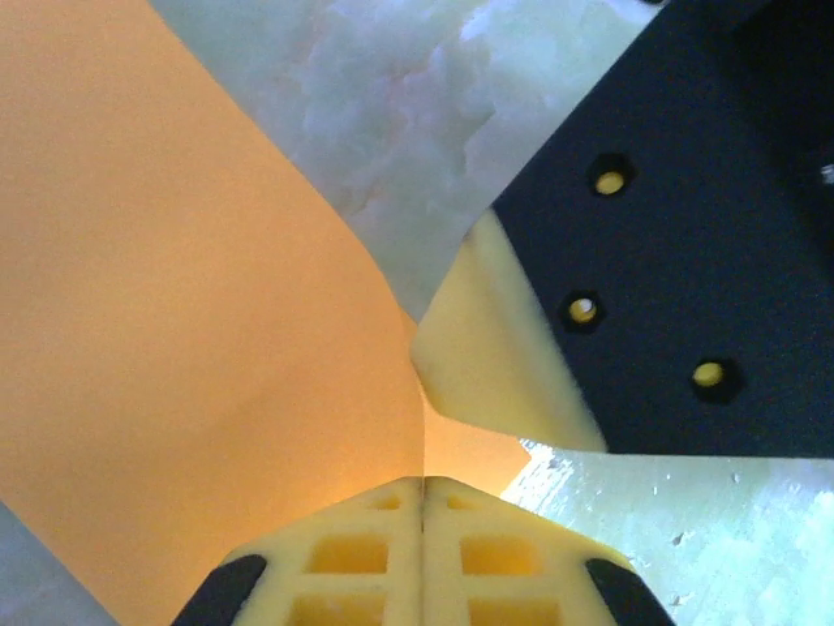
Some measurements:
left or right to line up w/ the orange paper plane near (x=196, y=326)? Reply in plain English.
Answer: Looks like left.
Give me the depth of the orange paper plane near (x=196, y=326). Reply in plain English.
Answer: The depth is 13.1cm.
Robot, how far up or down in your own frame do you need to shift to line up with the orange paper plane near (x=196, y=326)? Reply in plain English.
Answer: A correction of 0.5cm up.
